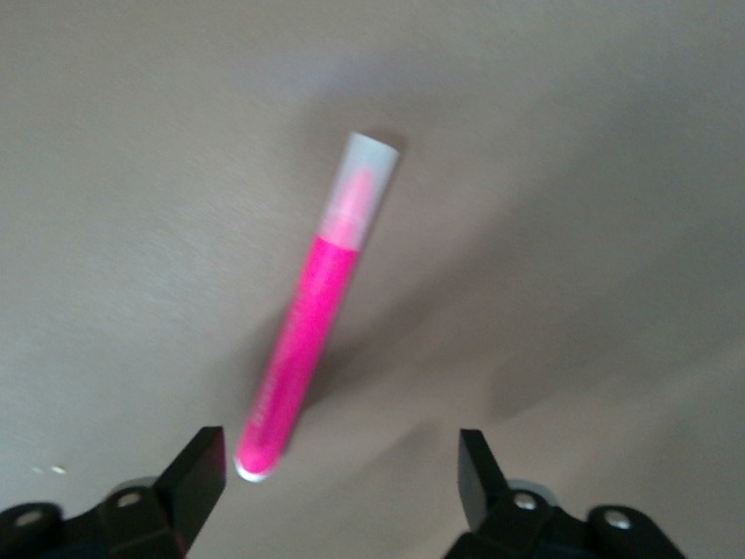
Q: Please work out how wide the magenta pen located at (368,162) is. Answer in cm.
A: 1.5
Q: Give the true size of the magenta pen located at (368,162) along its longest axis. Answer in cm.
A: 12.7
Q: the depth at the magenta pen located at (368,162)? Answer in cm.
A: 14.2
